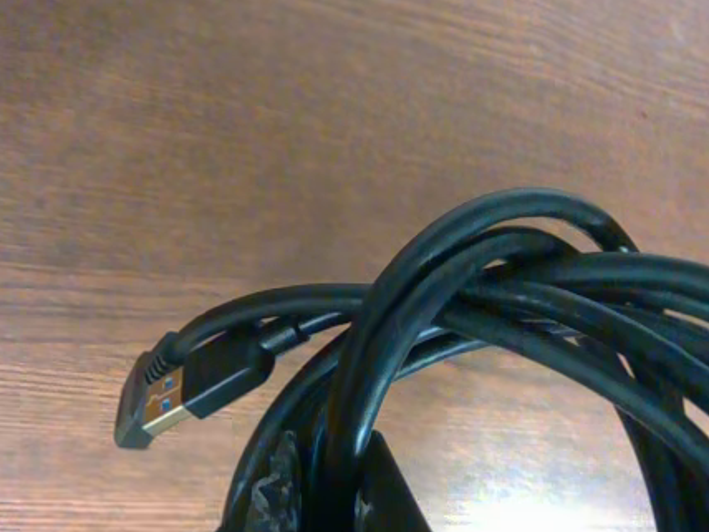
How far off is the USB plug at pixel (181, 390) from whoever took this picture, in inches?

Roughly 4.9 inches.

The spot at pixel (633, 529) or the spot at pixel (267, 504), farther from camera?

The spot at pixel (633, 529).

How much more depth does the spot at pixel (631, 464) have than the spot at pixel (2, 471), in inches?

Roughly 3.5 inches.

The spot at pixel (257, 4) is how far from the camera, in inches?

Roughly 9.8 inches.

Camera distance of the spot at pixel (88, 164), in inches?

Roughly 8.6 inches.

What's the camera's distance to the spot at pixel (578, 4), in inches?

Roughly 12.2 inches.

